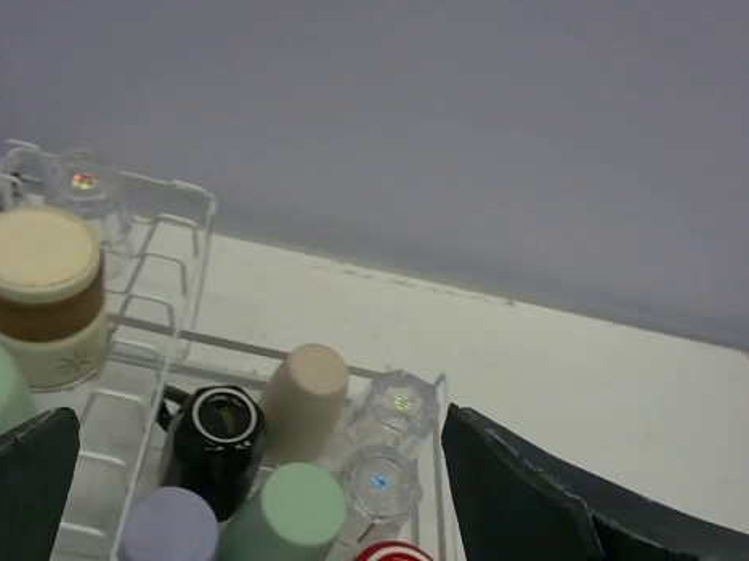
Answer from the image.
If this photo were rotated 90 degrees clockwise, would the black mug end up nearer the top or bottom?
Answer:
top
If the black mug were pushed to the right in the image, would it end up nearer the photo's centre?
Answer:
yes
